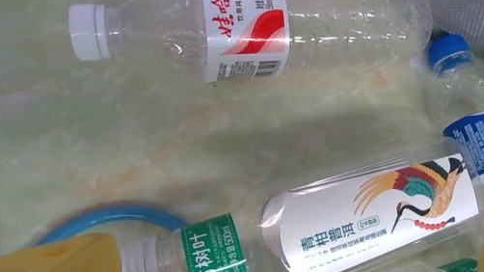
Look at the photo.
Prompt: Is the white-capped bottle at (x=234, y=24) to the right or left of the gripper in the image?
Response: Left

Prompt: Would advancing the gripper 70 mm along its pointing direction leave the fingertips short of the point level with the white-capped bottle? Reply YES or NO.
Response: YES

